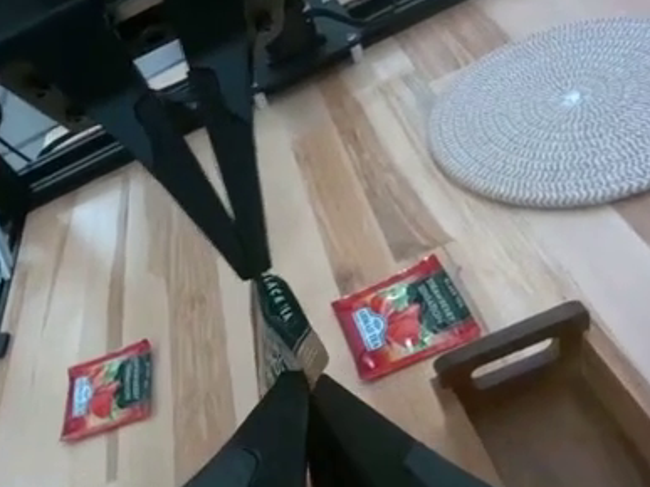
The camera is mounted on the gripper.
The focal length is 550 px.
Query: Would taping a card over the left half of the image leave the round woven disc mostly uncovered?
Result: yes
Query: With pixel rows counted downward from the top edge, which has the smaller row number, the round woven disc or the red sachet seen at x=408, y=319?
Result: the round woven disc
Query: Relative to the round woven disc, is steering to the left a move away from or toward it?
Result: away from
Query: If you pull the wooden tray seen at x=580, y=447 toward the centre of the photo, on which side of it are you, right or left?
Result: left
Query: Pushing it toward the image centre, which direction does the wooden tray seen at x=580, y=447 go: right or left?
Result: left
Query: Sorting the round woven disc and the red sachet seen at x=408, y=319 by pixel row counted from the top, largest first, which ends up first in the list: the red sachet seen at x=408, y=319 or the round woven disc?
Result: the red sachet
